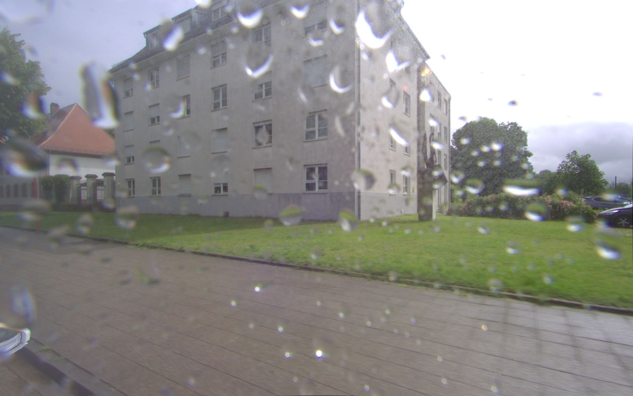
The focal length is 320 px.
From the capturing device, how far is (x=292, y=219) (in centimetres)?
1708

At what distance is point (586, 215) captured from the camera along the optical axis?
18290 millimetres

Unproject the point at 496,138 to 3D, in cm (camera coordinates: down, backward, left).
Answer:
(-1244, -6356, -3525)

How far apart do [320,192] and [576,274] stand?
41.2 feet

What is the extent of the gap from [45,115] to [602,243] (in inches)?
876

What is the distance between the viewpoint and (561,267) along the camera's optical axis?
19.1 ft

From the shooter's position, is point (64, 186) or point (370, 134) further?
point (64, 186)

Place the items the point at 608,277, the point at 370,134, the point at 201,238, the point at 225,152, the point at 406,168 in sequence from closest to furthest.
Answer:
the point at 608,277 → the point at 201,238 → the point at 370,134 → the point at 225,152 → the point at 406,168

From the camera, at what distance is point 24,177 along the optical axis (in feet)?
137

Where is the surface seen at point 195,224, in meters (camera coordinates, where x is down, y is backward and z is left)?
(0.93, -15.06, 5.63)

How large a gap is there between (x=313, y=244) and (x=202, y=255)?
110 inches

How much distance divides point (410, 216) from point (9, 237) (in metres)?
19.3

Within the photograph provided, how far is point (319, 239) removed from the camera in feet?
32.4

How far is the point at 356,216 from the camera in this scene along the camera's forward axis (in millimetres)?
16030

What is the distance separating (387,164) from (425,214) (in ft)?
15.3

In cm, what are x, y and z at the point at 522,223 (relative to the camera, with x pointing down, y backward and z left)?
(94, -1619, -1027)

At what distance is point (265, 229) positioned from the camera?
12.6 meters

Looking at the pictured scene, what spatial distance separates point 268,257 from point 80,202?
35295mm

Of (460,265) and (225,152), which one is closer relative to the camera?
(460,265)

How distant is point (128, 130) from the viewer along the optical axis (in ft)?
90.6

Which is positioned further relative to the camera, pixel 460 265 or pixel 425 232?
pixel 425 232

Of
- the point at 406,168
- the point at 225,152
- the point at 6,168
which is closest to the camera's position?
the point at 225,152

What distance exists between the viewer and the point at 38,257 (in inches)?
322
